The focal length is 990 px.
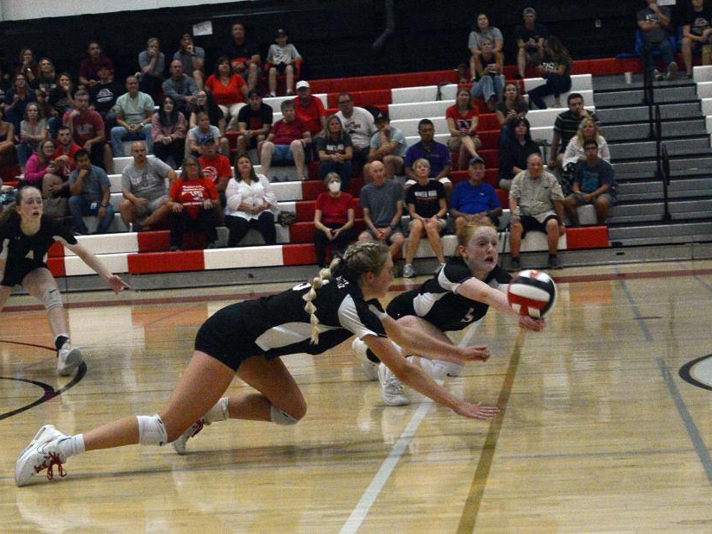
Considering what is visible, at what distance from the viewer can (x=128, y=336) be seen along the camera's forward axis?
9.42 meters

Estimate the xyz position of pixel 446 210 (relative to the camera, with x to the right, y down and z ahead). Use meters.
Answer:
(1.23, -0.77, 13.45)

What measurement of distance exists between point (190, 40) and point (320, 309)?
13799 millimetres

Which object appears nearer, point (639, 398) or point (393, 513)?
point (393, 513)

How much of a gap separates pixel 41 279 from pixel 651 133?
34.1 ft

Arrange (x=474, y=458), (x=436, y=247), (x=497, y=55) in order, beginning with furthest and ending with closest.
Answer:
(x=497, y=55) > (x=436, y=247) > (x=474, y=458)

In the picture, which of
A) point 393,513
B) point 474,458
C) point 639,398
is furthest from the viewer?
point 639,398

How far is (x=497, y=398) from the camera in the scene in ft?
18.9

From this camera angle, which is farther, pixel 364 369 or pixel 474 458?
pixel 364 369

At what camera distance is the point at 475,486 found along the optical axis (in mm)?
4106

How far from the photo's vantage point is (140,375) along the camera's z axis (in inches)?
288

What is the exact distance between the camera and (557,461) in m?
4.38

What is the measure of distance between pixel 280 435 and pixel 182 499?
1131 mm

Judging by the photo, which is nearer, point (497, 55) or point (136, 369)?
point (136, 369)

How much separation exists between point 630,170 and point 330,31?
649 centimetres

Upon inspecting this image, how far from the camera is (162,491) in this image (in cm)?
433

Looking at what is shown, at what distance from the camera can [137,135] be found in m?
16.2

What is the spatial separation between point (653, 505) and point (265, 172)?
11894mm

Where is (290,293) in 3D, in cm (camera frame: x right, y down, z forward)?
(-31, 13, 473)

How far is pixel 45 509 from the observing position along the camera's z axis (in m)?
4.16

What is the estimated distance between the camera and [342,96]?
1502 cm

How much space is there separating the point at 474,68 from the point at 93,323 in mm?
8248

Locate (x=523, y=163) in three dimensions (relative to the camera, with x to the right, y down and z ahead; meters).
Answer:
(2.39, -1.48, 14.12)
